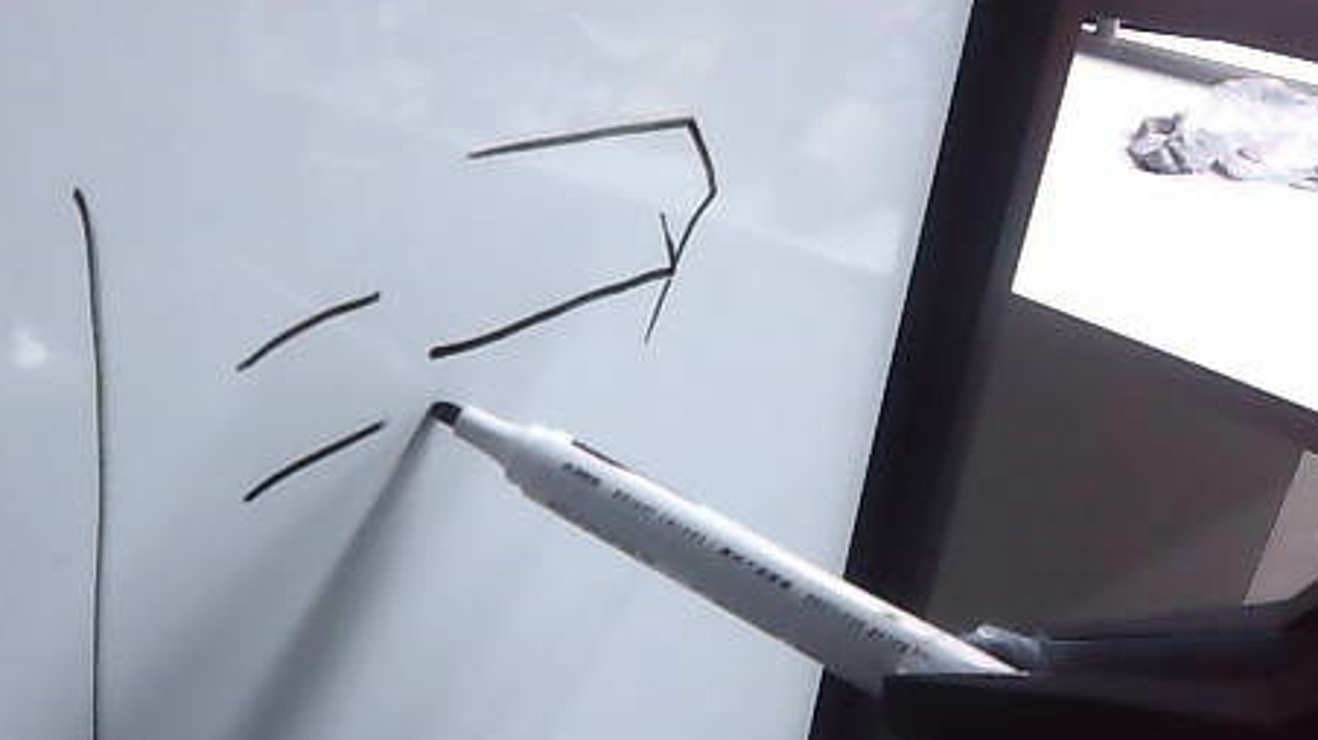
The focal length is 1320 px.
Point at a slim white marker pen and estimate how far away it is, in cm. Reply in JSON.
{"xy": [809, 607], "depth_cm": 23.1}
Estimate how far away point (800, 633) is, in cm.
23.2
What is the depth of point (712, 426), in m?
0.36
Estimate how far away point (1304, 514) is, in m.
1.94
